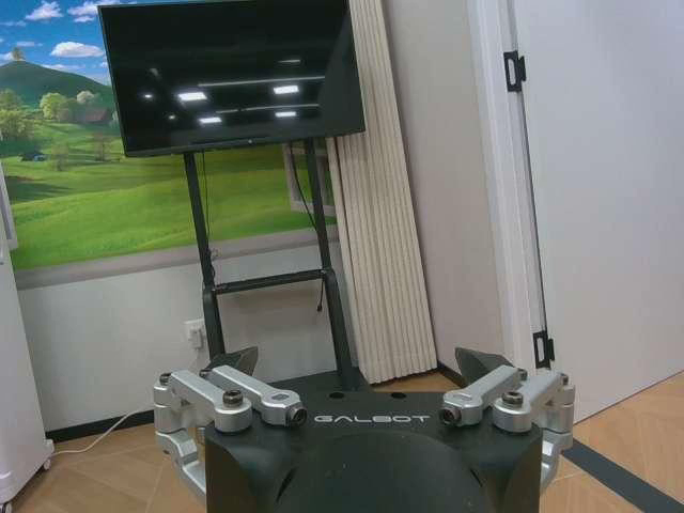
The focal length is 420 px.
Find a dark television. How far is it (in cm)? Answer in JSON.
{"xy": [231, 70], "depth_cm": 164.6}
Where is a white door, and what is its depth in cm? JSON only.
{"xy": [605, 181], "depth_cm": 146.9}
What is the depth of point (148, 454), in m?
1.623
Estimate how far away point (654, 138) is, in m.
1.555
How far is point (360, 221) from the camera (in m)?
1.908
